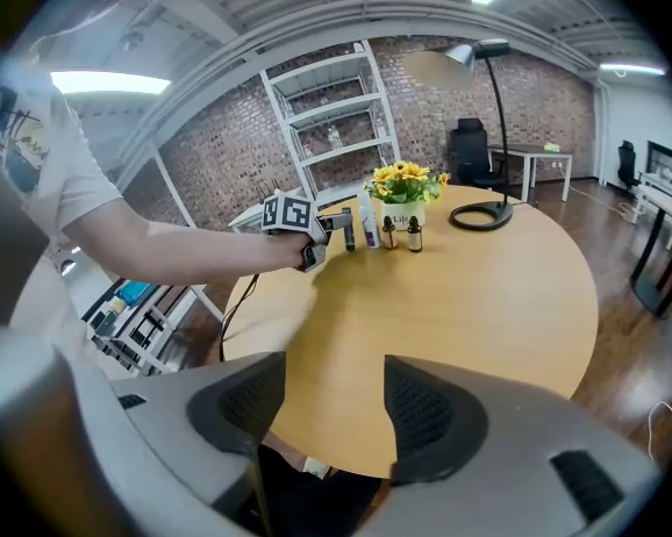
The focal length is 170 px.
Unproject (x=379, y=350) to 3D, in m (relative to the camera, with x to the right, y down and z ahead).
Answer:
(0.062, 0.118, 0.234)

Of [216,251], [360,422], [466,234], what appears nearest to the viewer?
[360,422]

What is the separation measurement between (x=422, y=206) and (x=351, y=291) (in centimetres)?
30.9

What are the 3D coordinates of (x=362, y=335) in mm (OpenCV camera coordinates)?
(41, 105, 263)

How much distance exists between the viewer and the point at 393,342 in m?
0.236

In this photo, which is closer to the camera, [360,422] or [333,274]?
[360,422]

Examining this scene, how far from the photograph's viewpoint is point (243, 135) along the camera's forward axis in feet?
6.155

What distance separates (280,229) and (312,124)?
222.5 cm

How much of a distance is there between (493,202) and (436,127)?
2292 millimetres

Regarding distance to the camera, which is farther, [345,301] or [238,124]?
[238,124]

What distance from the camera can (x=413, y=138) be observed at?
73.58 inches

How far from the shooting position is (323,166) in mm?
2143

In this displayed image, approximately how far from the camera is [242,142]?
1.930 m

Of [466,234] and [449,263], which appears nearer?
[449,263]

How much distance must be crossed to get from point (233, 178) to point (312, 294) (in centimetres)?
272.2

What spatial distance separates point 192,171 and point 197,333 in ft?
7.932

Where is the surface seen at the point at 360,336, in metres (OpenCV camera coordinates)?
(0.039, 0.106, 0.262)

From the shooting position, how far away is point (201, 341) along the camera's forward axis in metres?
1.608

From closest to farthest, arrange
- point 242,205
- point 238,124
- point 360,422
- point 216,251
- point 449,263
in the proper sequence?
point 360,422
point 216,251
point 449,263
point 238,124
point 242,205

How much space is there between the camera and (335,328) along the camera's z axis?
29.1cm

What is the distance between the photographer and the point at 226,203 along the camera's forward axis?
2.431 meters

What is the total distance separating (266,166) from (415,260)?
251.5cm

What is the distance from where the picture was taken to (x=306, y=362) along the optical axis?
0.255m
